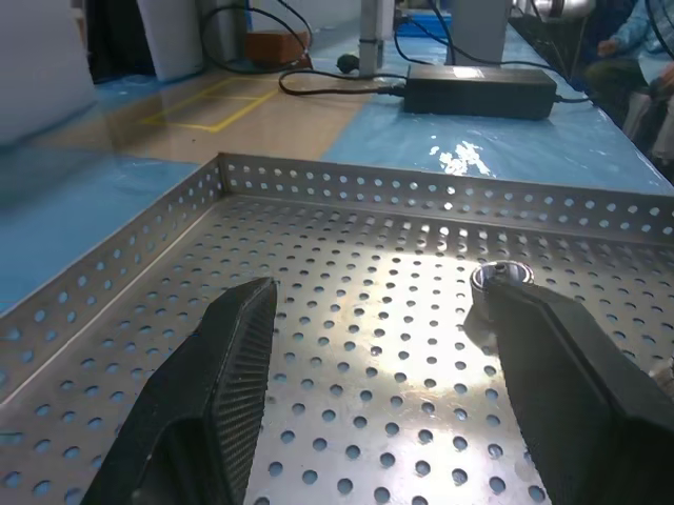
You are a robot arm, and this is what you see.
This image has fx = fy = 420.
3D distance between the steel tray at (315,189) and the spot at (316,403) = 201 millimeters
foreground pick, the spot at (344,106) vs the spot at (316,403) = the spot at (316,403)
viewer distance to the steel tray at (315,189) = 351 millimeters
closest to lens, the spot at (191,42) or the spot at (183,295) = the spot at (183,295)
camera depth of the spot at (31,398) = 192 millimeters
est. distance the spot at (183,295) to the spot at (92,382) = 70 millimeters
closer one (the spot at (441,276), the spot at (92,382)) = the spot at (92,382)
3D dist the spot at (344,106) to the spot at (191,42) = 368 millimeters
